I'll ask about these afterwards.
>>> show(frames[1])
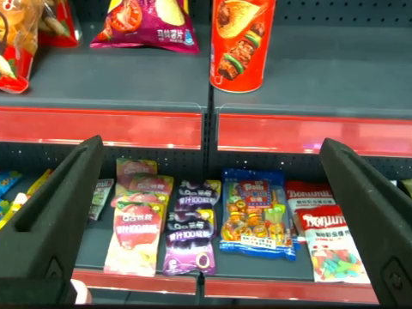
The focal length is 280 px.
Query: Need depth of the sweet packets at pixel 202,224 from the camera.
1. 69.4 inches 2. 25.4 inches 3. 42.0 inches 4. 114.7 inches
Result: 2
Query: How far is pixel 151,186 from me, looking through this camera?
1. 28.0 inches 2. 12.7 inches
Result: 1
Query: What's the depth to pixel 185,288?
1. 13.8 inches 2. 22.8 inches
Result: 2
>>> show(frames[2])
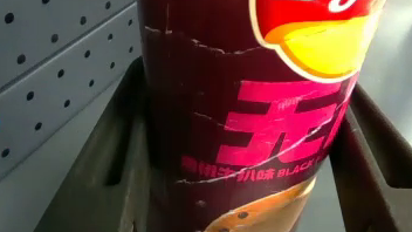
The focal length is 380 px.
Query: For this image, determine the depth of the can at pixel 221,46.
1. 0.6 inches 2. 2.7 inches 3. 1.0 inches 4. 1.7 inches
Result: 2
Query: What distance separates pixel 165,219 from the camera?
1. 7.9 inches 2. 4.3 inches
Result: 2
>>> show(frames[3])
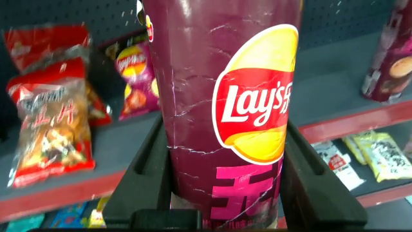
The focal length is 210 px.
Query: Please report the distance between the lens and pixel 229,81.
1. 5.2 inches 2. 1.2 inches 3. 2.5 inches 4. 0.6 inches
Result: 3
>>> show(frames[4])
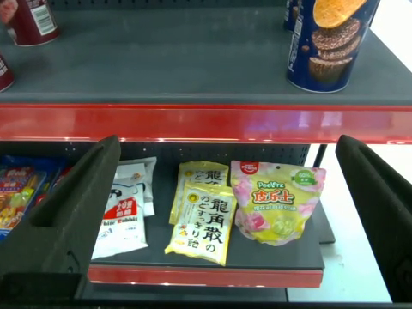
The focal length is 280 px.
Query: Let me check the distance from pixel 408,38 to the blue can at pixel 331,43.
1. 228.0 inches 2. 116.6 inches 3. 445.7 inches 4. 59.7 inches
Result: 2
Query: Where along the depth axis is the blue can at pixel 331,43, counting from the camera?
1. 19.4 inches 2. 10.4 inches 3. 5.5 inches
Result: 2
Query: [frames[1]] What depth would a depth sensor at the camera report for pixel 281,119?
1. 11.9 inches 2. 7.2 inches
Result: 1
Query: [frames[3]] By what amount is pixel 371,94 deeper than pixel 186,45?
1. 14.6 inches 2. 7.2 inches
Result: 1
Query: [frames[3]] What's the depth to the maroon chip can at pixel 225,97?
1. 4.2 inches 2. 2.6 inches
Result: 2
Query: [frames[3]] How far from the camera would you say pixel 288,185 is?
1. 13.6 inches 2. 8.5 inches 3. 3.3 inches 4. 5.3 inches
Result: 3
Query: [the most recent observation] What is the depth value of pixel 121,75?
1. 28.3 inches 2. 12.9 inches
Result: 2
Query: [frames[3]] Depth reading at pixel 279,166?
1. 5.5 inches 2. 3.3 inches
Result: 2
